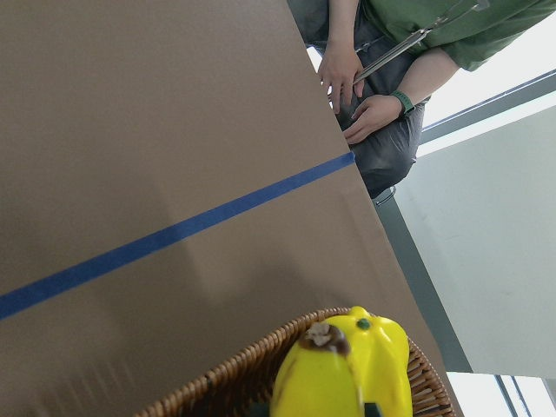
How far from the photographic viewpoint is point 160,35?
10.49 inches

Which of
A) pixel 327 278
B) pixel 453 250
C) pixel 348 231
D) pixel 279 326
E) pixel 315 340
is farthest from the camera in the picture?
pixel 453 250

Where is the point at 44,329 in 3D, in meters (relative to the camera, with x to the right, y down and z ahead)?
(-0.111, 0.059, 0.191)

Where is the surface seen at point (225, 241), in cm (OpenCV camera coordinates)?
(-3.4, 2.2, 26.1)

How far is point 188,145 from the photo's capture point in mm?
261

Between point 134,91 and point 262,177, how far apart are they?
0.102 metres

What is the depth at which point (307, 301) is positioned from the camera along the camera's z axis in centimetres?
29.1

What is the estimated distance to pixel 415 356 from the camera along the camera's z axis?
28.4 centimetres

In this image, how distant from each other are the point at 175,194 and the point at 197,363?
0.332 ft

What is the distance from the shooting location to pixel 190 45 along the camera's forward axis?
0.279 meters

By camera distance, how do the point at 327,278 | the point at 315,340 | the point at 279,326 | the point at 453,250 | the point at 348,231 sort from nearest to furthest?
the point at 315,340
the point at 279,326
the point at 327,278
the point at 348,231
the point at 453,250

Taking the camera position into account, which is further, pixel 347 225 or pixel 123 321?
pixel 347 225

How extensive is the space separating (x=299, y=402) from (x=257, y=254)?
0.113 metres

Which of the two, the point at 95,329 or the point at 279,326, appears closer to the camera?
the point at 95,329

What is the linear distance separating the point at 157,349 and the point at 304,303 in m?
0.110

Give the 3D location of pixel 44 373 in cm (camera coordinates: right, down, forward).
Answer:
(-10.9, 7.8, 18.7)

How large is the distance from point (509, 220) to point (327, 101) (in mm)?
1169

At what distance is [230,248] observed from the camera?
262 millimetres

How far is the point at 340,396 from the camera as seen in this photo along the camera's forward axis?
0.177 metres

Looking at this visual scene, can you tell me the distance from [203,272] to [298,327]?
0.067 meters

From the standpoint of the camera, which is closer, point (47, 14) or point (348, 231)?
point (47, 14)

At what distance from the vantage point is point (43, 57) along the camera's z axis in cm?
21.8

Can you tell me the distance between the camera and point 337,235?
0.324 m
